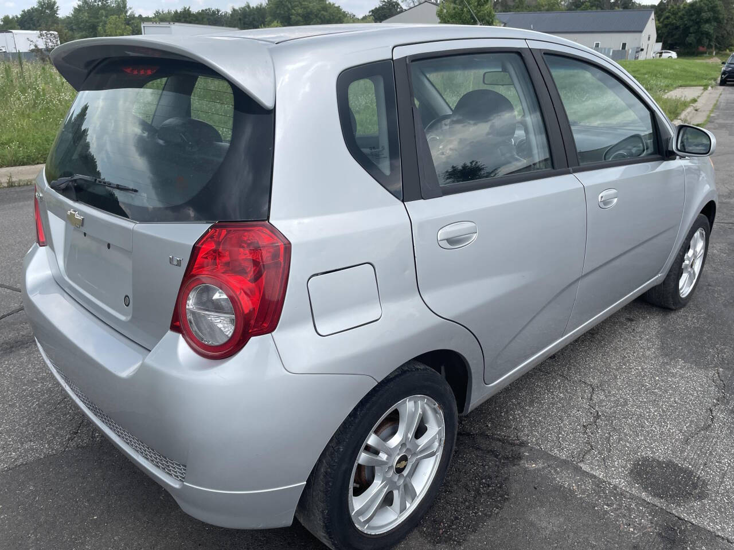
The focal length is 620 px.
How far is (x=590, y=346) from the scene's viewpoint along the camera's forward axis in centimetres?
379

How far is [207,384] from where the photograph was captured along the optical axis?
1667 millimetres

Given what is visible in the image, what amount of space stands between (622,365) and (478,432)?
47.1 inches

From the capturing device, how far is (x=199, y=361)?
5.64ft

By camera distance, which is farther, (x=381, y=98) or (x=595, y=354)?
(x=595, y=354)

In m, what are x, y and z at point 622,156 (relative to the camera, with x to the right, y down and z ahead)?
(1.32, -0.62, 3.19)

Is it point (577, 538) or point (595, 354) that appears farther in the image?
point (595, 354)

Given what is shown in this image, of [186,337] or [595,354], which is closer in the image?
[186,337]

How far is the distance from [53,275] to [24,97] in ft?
35.9

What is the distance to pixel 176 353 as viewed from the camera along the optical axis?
5.76 feet

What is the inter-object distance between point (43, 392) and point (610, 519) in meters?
2.74

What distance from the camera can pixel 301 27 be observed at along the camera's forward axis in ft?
8.10

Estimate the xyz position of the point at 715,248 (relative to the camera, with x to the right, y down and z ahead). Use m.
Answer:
(3.25, -0.25, 5.73)

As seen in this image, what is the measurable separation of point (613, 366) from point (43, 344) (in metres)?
2.94

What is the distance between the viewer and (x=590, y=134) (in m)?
2.97

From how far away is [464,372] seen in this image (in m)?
2.39

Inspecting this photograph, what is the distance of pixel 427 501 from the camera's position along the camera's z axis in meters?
2.29

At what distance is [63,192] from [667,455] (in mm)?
2752

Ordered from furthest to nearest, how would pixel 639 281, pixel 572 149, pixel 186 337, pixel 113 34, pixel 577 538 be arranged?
pixel 113 34 > pixel 639 281 > pixel 572 149 > pixel 577 538 > pixel 186 337

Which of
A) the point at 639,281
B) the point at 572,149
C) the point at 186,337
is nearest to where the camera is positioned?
the point at 186,337

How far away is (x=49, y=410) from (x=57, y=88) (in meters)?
11.5

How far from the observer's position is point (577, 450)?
109 inches

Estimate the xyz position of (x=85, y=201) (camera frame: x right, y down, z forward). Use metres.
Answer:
(-0.97, -0.26, 2.13)
